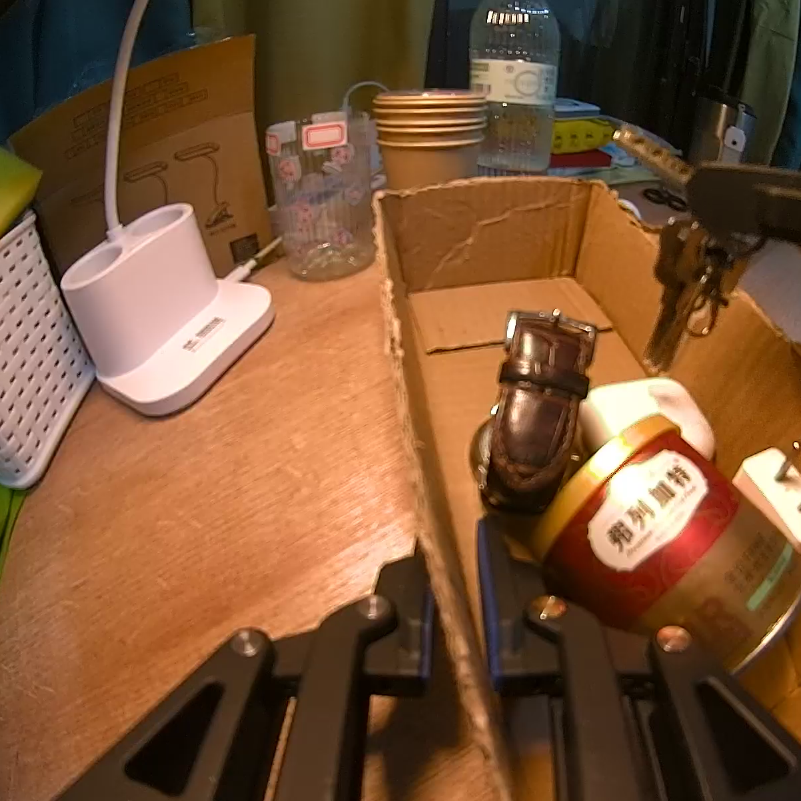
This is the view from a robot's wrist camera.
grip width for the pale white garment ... not in the image
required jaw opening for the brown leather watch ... 2.0 centimetres
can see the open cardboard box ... yes
